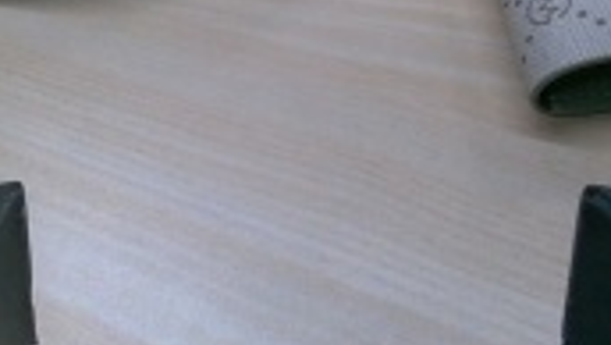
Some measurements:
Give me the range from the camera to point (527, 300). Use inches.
Depth: 5.8 in.

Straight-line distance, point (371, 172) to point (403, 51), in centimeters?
approx 3.4 cm

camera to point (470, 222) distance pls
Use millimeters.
Roughly 158 mm.

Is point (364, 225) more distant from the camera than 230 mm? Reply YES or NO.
NO.

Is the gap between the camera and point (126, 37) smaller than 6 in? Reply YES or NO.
NO.

